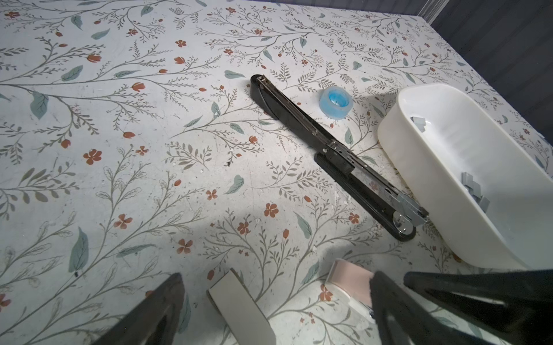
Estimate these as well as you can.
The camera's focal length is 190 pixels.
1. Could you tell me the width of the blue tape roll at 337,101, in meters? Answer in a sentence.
For the blue tape roll at 337,101, the width is 0.048 m.
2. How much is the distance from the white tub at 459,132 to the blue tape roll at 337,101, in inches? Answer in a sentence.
In the real scene, the white tub at 459,132 and the blue tape roll at 337,101 are separated by 8.3 in, point to point.
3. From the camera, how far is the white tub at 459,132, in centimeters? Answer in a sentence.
Along the camera's viewing axis, the white tub at 459,132 is 32.5 cm out.
